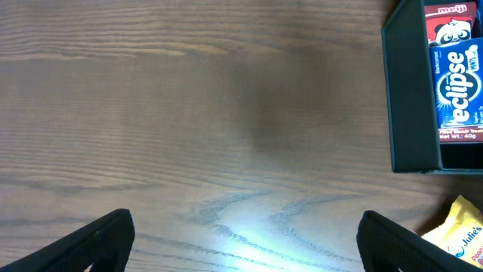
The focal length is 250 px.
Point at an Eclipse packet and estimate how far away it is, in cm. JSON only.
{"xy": [456, 57], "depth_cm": 21.5}
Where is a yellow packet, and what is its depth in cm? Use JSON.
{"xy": [456, 236], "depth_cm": 24.7}
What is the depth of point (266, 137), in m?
0.31
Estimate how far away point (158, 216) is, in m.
0.31
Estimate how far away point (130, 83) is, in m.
0.35
